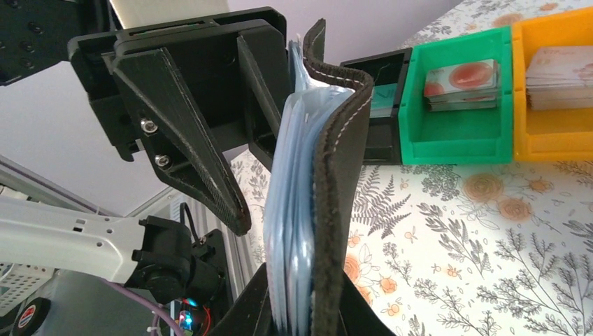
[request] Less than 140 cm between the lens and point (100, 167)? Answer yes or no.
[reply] Yes.
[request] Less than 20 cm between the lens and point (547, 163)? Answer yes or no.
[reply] No.
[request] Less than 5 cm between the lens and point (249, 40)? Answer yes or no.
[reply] No.
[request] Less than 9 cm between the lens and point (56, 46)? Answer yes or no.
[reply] No.
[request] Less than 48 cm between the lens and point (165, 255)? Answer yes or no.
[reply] Yes.
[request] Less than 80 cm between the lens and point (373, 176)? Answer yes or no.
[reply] Yes.
